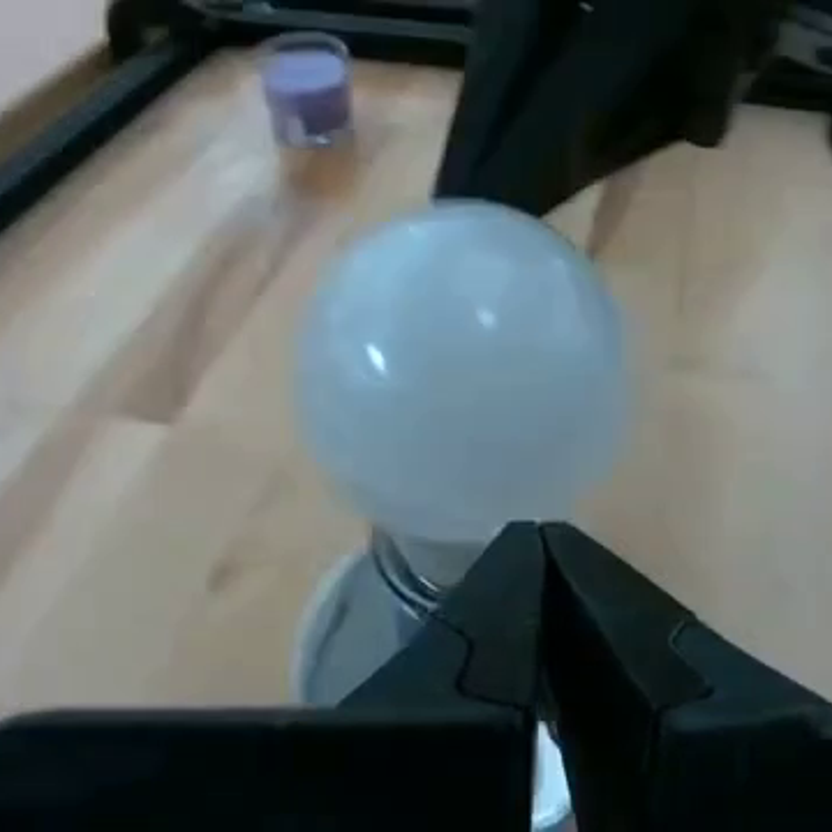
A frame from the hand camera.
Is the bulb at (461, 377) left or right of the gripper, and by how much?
Left: 1.2 cm

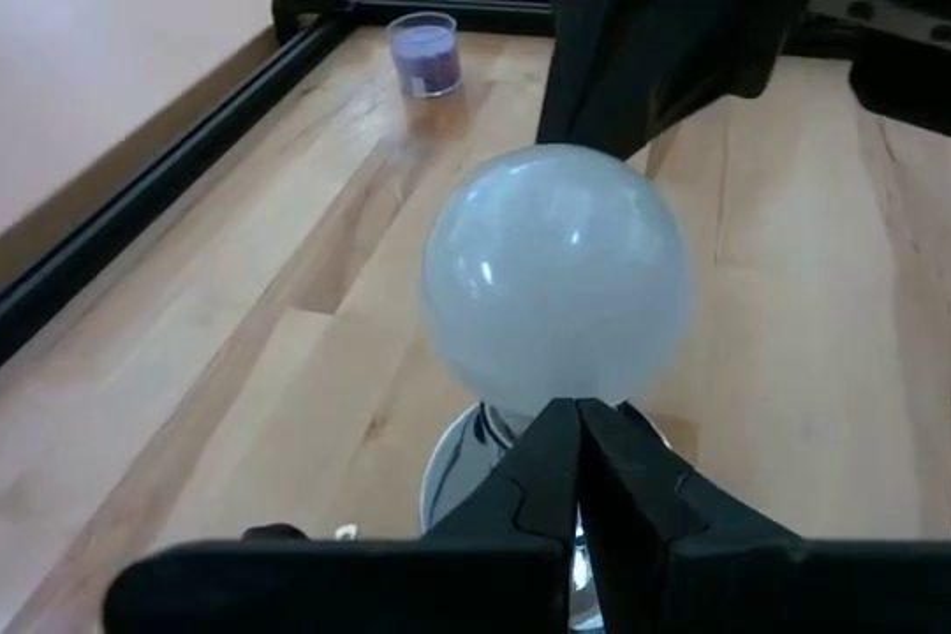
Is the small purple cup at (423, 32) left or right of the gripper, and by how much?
Left: 8.6 cm

